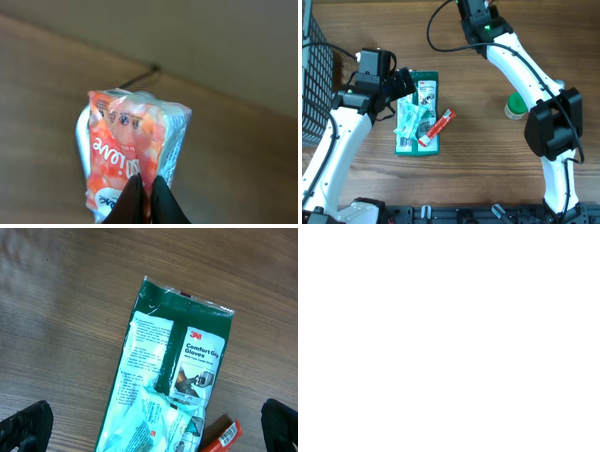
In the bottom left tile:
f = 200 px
In this image, the depth of point <195, 398> is roughly 25.0 cm.
Point <232, 326> appears at a camera distance of 28.2 cm.
Point <88, 411> lies at roughly 24.7 cm from the camera.
In camera coordinates, the green glove pack located at <172, 390> has a depth of 25.3 cm.
The distance from the camera to point <54, 329> comes out to 24.8 cm.
The distance of the green glove pack located at <172, 390> from point <54, 329> is about 16.3 cm.
Point <187, 364> appears at a camera distance of 25.5 cm.
The distance between the lens and point <59, 415> is 24.2 cm.
